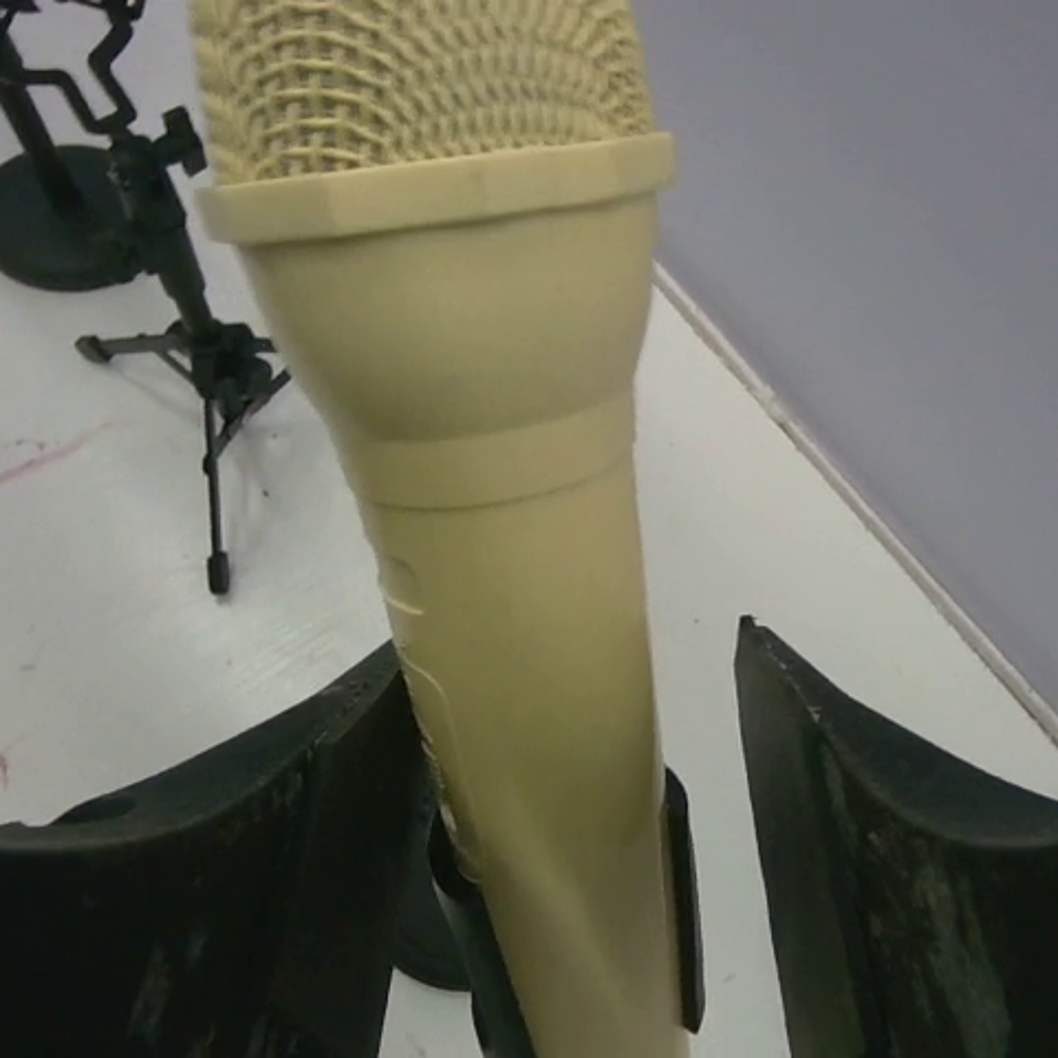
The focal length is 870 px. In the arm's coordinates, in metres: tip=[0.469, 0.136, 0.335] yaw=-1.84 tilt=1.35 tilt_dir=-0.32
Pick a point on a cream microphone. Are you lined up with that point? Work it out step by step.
Cream microphone: at (444, 170)
Spot straight below the gripper: (477, 860)
Offset right in the picture ≈ -0.027 m
Offset up in the picture ≈ 0.009 m
Picture right, in the arm's axes = (cos(yaw), sin(yaw)) = (cos(-1.84), sin(-1.84)) = (-0.266, -0.964)
Picture up, in the arm's axes = (-sin(yaw), cos(yaw)) = (0.964, -0.266)
Move = offset right × picture right + offset up × picture up = -0.027 × (-0.266, -0.964) + 0.009 × (0.964, -0.266) = (0.016, 0.024) m
Goal = tip + move = (0.469, 0.136) + (0.016, 0.024) = (0.485, 0.160) m
Length of the move = √(0.016² + 0.024²) = 0.029 m
Lined up (within 0.02 m)? 0.029 ≥ 0.02, so no
